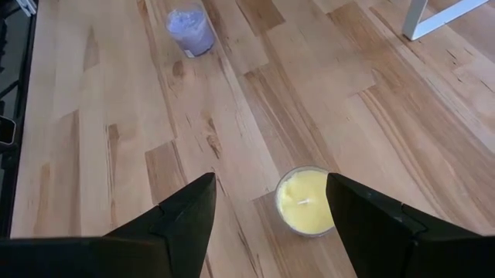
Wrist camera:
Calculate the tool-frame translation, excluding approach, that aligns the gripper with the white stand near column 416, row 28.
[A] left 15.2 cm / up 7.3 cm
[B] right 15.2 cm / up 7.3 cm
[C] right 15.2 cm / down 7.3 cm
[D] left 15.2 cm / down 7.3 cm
[B] right 15.2 cm / up 7.3 cm
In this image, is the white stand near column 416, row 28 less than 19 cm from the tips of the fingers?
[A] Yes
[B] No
[B] No
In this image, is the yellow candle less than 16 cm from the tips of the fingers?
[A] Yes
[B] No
[A] Yes
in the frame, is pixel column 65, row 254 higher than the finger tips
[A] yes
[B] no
[B] no
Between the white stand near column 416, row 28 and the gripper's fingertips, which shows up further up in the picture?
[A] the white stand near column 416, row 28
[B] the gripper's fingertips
[A] the white stand near column 416, row 28
